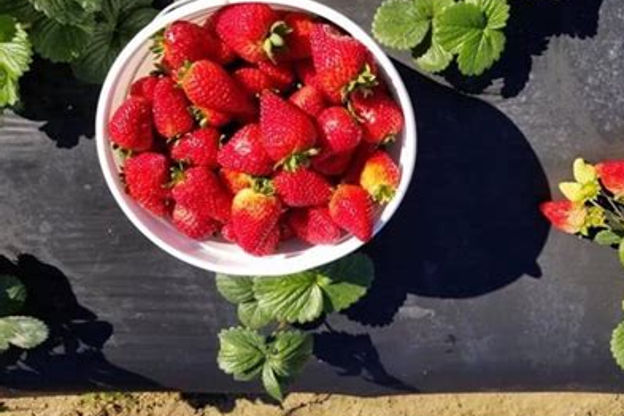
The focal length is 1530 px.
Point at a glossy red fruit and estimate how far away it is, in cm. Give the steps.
Position in the image: (285, 130)
Edges: (265, 92), (300, 161)
Span in pixels = sqrt((300 - 265)^2 + (161 - 92)^2) = 77 px
Actual span ≈ 5.4 cm
Depth = focal length * actual span / span in pixels = 1530 * 5.4 / 77 = 107.3 cm
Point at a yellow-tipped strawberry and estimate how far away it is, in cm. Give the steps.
Position in the image: (380, 177)
Edges: (378, 151), (381, 202)
Span in pixels = sqrt((381 - 378)^2 + (202 - 151)^2) = 51 px
Actual span ≈ 3.7 cm
Depth = focal length * actual span / span in pixels = 1530 * 3.7 / 51 = 111.0 cm
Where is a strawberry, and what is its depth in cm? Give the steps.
Position in the image: (340, 64)
Edges: (316, 24), (356, 89)
Span in pixels = sqrt((356 - 316)^2 + (89 - 24)^2) = 76 px
Actual span ≈ 5.4 cm
Depth = focal length * actual span / span in pixels = 1530 * 5.4 / 76 = 108.7 cm
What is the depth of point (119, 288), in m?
1.29
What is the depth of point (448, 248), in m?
1.27
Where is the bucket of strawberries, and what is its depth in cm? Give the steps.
Position in the image: (256, 132)
Edges: (97, 113), (415, 154)
Span in pixels = sqrt((415 - 97)^2 + (154 - 113)^2) = 321 px
Actual span ≈ 23.2 cm
Depth = focal length * actual span / span in pixels = 1530 * 23.2 / 321 = 110.6 cm
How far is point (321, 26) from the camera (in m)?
1.10
